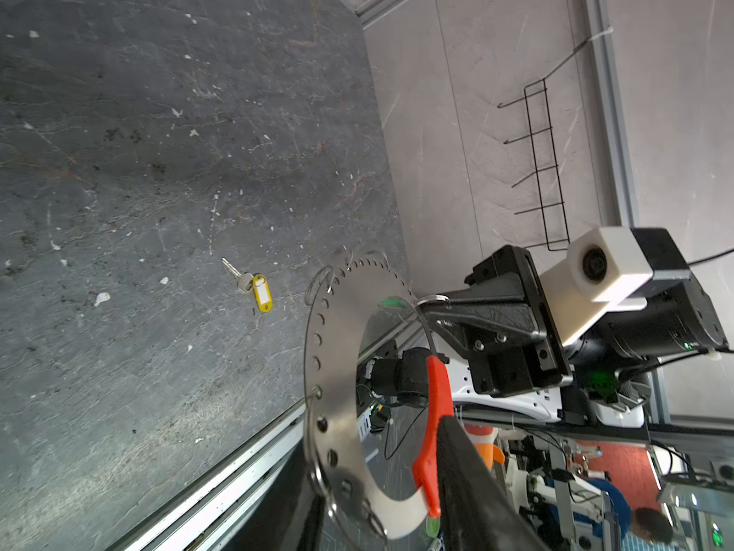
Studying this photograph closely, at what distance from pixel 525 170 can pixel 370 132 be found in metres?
0.37

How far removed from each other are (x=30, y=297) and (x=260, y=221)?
232 mm

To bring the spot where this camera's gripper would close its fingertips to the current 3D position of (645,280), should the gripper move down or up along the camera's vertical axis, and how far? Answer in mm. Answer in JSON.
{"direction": "up", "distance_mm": 44}

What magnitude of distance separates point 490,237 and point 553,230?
0.454 ft

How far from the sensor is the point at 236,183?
1.354 feet

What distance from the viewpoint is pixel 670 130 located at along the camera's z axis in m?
0.53

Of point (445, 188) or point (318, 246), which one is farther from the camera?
point (445, 188)

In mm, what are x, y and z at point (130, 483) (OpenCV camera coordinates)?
(-210, 173, 296)

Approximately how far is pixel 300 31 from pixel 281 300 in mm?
461

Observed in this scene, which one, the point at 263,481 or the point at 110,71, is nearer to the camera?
the point at 263,481

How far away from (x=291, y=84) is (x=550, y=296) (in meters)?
0.51

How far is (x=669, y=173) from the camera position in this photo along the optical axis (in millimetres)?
540

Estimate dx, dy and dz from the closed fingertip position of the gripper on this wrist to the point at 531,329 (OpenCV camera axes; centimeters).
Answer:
(10.7, -1.3, 10.8)

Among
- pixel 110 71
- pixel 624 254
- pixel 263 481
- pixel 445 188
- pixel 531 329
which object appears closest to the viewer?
pixel 263 481

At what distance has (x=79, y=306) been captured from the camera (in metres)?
0.28

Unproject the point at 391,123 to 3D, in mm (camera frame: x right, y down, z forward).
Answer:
(68, -389, 825)

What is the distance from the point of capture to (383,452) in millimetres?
610

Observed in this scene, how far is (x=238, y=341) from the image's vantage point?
393 mm

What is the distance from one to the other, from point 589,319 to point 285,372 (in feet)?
1.23

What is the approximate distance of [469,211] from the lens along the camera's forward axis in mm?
756

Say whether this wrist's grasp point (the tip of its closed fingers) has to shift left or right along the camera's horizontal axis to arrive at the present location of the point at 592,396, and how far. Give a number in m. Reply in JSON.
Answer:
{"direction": "right", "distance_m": 0.223}

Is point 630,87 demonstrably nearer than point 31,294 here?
No

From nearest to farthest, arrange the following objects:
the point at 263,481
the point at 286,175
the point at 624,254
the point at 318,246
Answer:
1. the point at 263,481
2. the point at 624,254
3. the point at 286,175
4. the point at 318,246

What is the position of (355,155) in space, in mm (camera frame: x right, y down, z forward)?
(-23, -242, 658)

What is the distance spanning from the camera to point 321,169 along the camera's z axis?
22.05 inches

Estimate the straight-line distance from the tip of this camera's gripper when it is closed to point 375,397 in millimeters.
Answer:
515

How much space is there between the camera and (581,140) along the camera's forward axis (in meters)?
0.60
